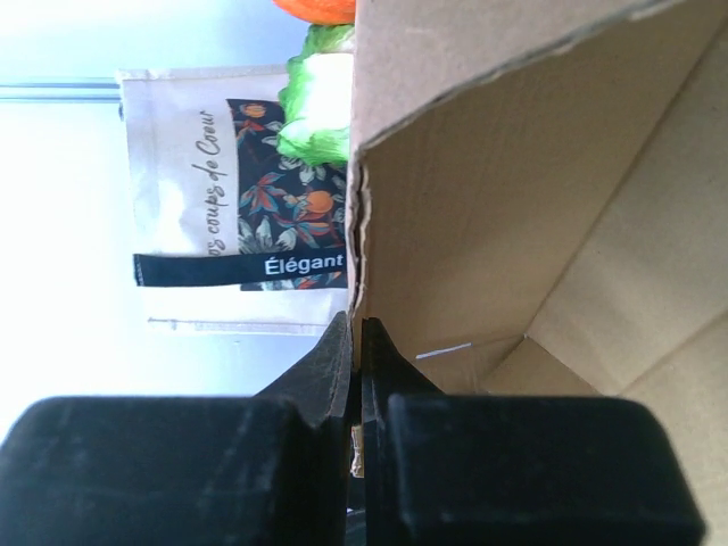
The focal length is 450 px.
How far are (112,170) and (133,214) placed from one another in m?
0.345

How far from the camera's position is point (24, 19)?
21.83 inches

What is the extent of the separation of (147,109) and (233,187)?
10.9cm

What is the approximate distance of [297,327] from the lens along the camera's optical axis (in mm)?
519

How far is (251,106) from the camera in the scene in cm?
48.0

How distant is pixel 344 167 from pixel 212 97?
0.159 m

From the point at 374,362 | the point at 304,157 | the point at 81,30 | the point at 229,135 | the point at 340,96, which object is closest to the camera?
the point at 374,362

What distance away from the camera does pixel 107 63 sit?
0.654 meters

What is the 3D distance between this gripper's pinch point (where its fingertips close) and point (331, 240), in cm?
36.1

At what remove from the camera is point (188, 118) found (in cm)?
44.3

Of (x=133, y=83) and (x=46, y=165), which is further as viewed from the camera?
(x=46, y=165)

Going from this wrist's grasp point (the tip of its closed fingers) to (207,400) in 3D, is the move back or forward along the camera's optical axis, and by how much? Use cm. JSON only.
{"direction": "back", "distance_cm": 11.5}

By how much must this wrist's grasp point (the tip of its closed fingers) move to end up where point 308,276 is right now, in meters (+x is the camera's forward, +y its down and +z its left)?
(0.351, -0.013, 0.061)

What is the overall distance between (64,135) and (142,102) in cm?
36.2

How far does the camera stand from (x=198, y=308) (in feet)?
1.592

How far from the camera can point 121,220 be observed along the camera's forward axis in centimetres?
70.0

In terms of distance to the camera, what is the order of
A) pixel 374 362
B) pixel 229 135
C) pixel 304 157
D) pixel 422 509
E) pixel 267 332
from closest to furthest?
pixel 422 509
pixel 374 362
pixel 304 157
pixel 229 135
pixel 267 332

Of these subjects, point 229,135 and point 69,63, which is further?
point 69,63

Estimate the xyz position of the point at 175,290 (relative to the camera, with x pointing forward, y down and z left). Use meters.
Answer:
(0.468, 0.019, 0.200)

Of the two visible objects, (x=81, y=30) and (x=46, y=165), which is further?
(x=46, y=165)

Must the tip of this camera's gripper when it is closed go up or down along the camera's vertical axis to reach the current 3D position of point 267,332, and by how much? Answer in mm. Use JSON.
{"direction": "down", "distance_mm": 51}

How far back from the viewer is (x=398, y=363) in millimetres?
101

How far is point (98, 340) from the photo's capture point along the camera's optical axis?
67.1cm

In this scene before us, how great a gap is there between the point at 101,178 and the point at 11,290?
21.0 centimetres

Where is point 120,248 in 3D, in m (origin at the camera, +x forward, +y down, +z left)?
(0.694, -0.038, 0.386)

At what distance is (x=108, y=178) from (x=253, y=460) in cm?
79.8

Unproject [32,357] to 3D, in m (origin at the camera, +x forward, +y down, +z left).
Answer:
(0.646, 0.125, 0.489)
